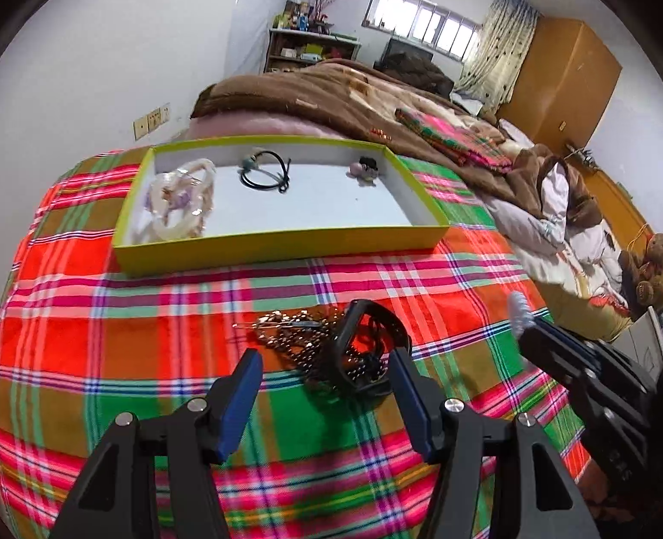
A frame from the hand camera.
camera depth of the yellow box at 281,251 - 18.5 centimeters
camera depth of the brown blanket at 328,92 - 52.2 centimeters
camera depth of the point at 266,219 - 21.8 centimeters
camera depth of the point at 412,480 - 11.4 centimeters
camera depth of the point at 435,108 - 91.9 centimeters
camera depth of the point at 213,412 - 6.8 centimeters
